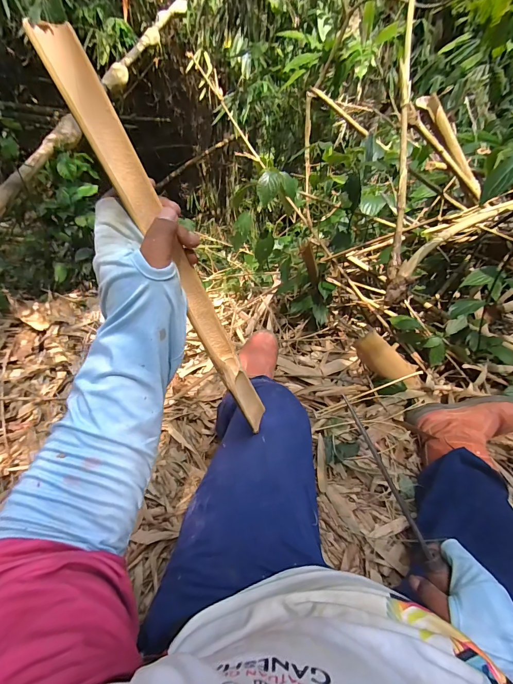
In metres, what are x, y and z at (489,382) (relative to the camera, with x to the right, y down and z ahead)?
(0.656, 0.116, 0.967)

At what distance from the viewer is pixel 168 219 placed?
0.298 metres

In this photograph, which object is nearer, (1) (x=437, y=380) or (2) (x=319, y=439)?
(2) (x=319, y=439)

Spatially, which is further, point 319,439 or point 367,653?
point 319,439

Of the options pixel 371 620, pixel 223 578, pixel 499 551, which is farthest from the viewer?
pixel 499 551

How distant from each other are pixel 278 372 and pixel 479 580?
0.713 metres

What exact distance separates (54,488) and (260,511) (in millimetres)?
253

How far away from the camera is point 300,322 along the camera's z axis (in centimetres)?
121.1

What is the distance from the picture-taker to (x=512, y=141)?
49.0 centimetres

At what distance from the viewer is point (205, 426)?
3.050 ft

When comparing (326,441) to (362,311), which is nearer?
(326,441)

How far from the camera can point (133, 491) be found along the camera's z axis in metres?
0.301

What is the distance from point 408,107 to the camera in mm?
734

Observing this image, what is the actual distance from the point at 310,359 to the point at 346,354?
0.132 meters

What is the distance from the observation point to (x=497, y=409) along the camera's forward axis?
85.7cm

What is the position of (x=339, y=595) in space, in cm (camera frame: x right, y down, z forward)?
(7.6, 23.0, 31.2)

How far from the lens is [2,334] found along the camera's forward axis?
144.0cm

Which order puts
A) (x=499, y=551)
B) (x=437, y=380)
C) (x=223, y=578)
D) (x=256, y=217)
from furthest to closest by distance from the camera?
(x=256, y=217)
(x=437, y=380)
(x=499, y=551)
(x=223, y=578)

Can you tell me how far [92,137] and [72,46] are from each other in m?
0.056

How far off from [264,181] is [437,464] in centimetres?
87.3

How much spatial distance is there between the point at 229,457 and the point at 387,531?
466 mm

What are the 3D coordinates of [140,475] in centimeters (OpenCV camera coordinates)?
(-10.5, 12.0, 30.9)

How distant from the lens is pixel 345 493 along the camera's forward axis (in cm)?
79.7
